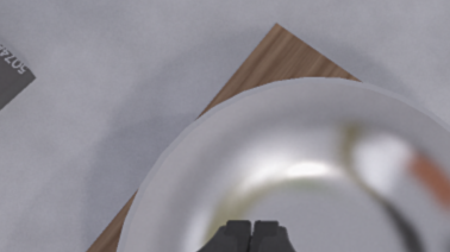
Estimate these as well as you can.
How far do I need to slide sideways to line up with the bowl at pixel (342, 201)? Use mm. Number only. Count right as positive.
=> 38
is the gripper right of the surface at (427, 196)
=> Nope.
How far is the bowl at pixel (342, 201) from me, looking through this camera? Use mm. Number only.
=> 292
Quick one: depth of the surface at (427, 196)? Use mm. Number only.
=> 284
